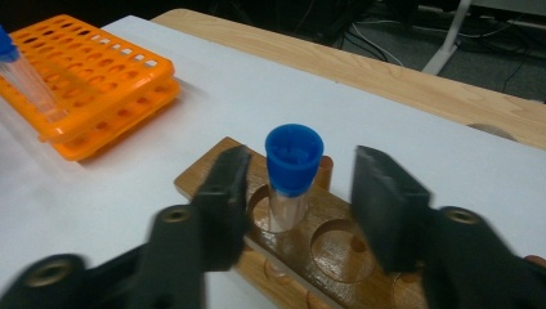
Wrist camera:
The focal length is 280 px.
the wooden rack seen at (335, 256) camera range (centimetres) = 9.7
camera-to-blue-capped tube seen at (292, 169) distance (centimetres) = 7.4
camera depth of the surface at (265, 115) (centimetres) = 27.9
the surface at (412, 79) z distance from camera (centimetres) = 33.2
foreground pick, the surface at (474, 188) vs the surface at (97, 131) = surface at (474, 188)
